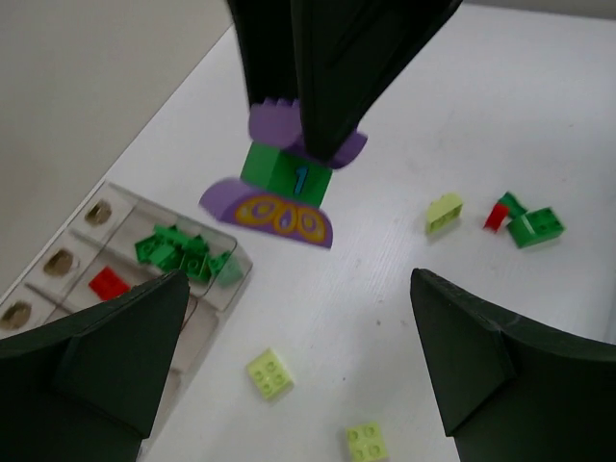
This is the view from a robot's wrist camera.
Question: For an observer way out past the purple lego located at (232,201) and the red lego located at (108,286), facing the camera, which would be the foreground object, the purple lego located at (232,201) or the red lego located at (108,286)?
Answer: The red lego

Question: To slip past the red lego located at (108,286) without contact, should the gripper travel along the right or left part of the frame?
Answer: Right

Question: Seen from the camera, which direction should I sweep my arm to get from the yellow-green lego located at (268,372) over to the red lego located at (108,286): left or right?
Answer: Left

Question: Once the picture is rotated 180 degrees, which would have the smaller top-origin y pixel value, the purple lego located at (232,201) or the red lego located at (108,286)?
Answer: The red lego

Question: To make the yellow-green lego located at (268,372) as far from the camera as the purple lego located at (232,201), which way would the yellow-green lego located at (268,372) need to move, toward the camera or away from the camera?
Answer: Toward the camera

